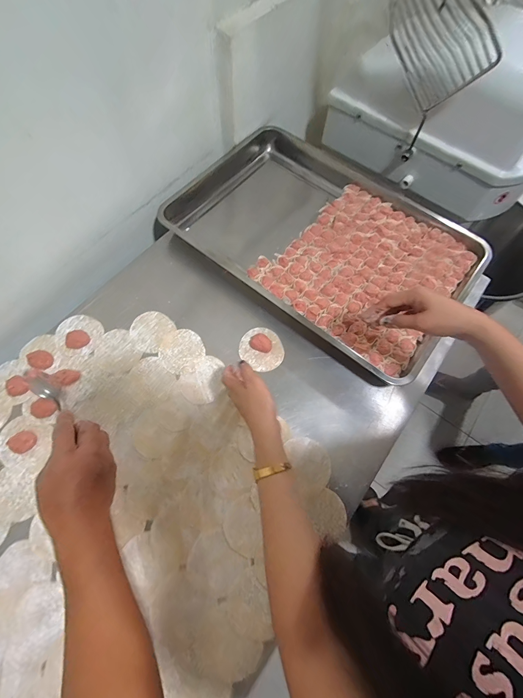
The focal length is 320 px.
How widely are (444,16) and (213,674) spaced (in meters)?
1.08

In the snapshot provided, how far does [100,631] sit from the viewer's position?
1.039 feet

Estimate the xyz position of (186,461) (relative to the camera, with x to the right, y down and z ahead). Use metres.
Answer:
(-0.119, 0.177, 0.507)

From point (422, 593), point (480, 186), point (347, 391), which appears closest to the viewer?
point (422, 593)

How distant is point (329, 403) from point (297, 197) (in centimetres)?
52.0

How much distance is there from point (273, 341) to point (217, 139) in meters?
0.47

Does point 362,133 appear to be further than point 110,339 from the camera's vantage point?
Yes

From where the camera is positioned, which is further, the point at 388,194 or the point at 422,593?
the point at 388,194

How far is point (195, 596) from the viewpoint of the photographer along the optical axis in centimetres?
44.4

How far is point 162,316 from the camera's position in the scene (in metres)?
0.61

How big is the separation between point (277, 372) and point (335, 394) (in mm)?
108

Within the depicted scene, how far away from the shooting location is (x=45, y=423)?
522 millimetres

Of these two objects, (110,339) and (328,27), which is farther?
(328,27)

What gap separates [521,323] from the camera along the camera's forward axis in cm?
149.0

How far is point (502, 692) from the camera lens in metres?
0.15

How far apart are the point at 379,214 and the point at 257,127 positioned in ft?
1.17

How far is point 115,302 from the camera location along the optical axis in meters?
0.61

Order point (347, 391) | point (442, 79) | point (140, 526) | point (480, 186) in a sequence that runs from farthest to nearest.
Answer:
1. point (480, 186)
2. point (442, 79)
3. point (347, 391)
4. point (140, 526)

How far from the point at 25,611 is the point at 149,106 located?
0.83 m

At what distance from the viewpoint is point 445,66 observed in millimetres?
617

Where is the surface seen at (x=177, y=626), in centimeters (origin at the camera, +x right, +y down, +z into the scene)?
(-11.3, 37.1, 43.0)

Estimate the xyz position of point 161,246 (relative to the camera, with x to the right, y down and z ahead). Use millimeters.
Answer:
(-203, -207, 647)

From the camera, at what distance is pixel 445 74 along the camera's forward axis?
62.7 cm
